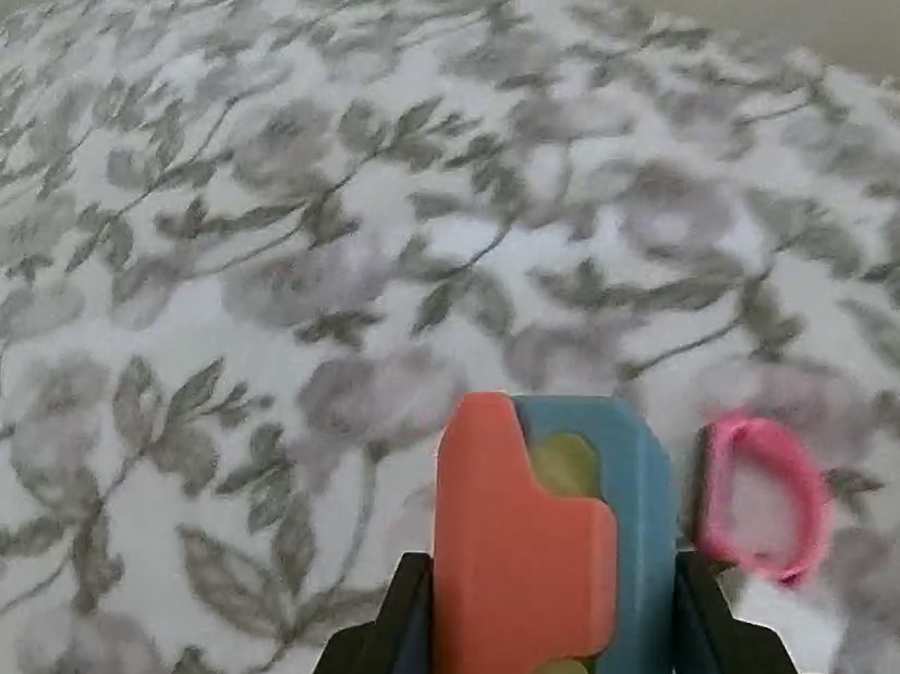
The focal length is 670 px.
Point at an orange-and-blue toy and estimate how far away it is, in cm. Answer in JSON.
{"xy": [551, 494], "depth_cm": 10.7}
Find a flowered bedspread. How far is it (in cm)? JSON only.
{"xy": [86, 415], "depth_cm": 24.6}
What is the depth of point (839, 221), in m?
0.288
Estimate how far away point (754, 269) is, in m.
0.290
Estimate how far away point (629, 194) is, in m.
0.300
